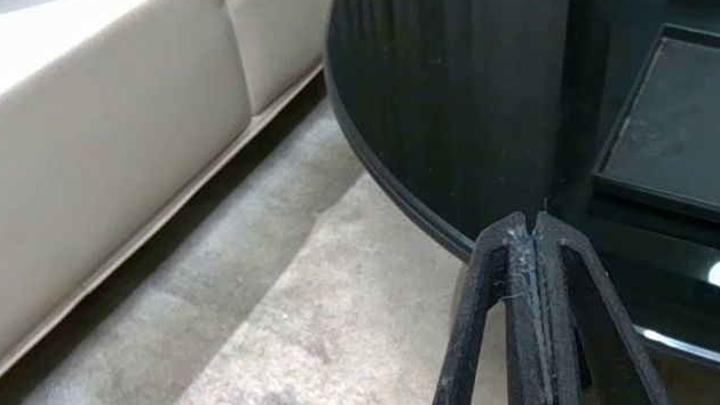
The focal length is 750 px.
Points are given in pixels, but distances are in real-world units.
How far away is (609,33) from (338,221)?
584mm

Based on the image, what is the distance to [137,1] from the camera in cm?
91.9

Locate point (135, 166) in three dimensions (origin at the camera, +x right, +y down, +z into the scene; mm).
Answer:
(-273, -41, 985)

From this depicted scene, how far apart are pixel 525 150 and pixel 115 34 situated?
0.523 metres

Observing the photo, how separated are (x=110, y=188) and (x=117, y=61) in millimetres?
152

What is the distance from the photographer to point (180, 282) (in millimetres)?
1136

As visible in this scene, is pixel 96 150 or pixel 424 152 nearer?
pixel 424 152

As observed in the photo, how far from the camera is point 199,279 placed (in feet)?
3.727

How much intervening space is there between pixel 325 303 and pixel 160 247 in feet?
0.974

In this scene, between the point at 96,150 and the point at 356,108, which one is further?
the point at 96,150

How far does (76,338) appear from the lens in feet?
3.518

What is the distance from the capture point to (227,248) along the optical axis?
1181 mm

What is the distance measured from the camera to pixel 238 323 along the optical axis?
1057 mm

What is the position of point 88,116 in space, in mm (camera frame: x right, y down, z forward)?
(-296, -92, 894)

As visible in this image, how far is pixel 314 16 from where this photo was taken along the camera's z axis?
1227mm

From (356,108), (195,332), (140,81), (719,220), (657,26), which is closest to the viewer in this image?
(719,220)

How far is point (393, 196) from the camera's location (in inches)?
22.49

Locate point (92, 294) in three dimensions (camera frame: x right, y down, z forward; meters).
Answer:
(-0.381, 0.137, 1.133)

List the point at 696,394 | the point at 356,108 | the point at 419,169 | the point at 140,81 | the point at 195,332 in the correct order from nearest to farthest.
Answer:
the point at 419,169, the point at 356,108, the point at 696,394, the point at 140,81, the point at 195,332

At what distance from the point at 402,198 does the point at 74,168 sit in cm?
48.5

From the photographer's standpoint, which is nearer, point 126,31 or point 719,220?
point 719,220

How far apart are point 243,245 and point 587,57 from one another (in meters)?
0.658

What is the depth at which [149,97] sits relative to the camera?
3.196 feet
